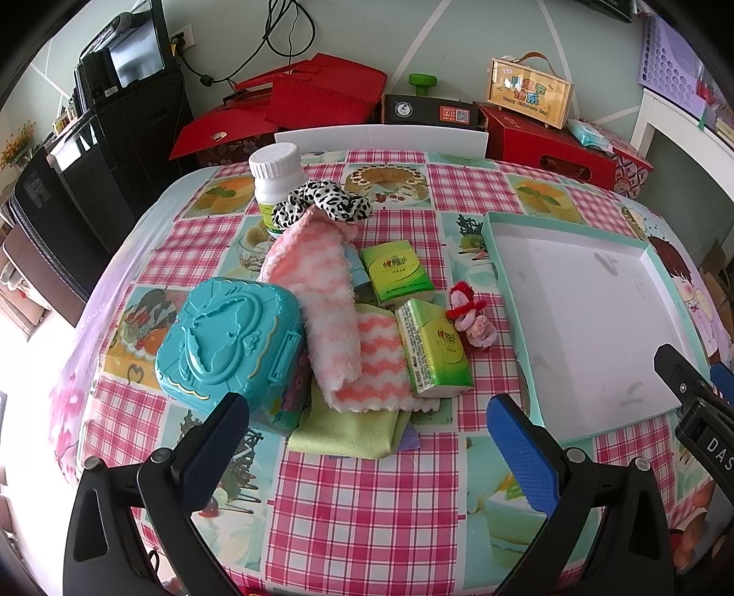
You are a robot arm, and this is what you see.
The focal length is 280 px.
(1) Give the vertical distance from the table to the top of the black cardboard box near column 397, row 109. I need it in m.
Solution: 0.074 m
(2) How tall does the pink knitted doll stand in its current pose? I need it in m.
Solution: 0.035 m
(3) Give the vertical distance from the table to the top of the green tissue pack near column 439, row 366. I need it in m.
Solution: 0.042 m
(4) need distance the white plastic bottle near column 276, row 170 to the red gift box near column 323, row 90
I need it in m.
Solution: 0.313 m
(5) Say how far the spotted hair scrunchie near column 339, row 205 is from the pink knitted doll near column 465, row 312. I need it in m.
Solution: 0.121 m
